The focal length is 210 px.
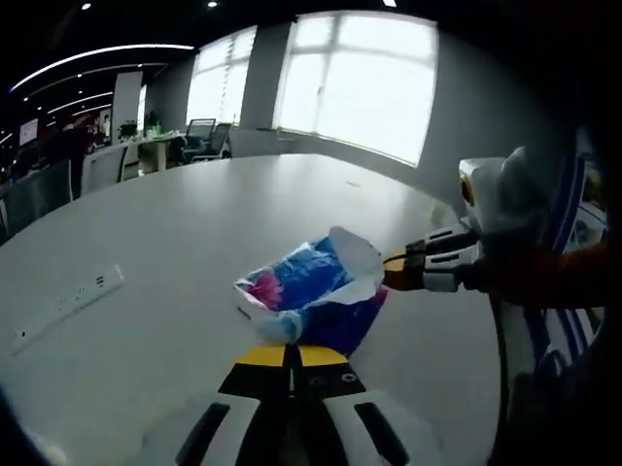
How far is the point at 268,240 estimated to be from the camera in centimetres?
37.7

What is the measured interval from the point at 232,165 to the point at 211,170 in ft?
0.405

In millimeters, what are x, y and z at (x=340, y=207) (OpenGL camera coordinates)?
(115, 113, -588)

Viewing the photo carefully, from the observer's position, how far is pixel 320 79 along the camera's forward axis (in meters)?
1.801

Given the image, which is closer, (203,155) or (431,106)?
(431,106)

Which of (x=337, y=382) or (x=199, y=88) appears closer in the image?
(x=337, y=382)

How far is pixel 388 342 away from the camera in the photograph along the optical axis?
226 mm

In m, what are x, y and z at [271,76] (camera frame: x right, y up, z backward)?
(-0.387, 2.232, -2.009)

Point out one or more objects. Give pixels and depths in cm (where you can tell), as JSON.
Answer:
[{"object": "wide white table", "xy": [175, 244], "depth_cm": 31.8}, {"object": "white power strip", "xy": [68, 306]}]

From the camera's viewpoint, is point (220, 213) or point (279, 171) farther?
point (279, 171)

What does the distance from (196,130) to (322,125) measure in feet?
6.117

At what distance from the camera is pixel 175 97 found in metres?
3.091

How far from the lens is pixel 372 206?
0.655 m

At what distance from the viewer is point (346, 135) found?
1957 millimetres

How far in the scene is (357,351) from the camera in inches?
8.32

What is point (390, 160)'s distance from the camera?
1.748 meters

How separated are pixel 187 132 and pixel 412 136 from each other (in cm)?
302.9

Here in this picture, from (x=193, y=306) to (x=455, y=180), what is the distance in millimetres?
2062
